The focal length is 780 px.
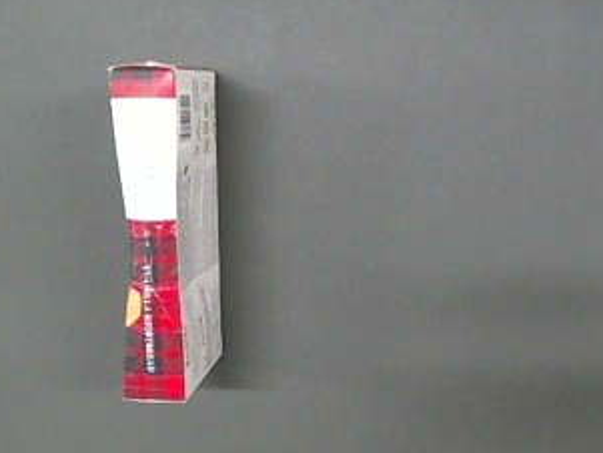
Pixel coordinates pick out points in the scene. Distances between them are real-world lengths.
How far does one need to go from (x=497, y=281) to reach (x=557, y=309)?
1.93 inches

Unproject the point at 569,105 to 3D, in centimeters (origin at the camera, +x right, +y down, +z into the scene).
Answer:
(18.5, -8.3, 51.9)

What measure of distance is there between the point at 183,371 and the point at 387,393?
16.2cm

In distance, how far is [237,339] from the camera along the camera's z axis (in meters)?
0.581

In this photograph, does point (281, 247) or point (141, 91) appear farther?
point (281, 247)

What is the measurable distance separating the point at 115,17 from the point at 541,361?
38.4cm

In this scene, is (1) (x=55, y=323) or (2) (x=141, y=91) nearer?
(2) (x=141, y=91)

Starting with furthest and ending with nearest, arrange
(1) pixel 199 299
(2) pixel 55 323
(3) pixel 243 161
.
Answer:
1. (2) pixel 55 323
2. (3) pixel 243 161
3. (1) pixel 199 299

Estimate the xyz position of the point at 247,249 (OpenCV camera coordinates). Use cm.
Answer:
(-3.7, 1.7, 56.6)

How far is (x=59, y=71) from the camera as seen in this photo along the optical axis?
1.827ft

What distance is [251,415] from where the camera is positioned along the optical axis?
0.588 m

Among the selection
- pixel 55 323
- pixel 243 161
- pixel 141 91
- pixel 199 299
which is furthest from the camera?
pixel 55 323

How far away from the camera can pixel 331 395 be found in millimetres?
577

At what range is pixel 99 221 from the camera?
57.3cm

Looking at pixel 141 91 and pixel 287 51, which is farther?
pixel 287 51

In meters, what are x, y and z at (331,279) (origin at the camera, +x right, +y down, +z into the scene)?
(0.023, 0.039, 0.563)

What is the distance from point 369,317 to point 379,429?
3.47 inches

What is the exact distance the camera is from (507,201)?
536mm

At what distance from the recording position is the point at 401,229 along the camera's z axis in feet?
1.805

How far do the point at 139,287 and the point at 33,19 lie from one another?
20.5cm

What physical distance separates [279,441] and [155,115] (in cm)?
26.9

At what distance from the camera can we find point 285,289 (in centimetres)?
56.8

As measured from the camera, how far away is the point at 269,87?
0.542m
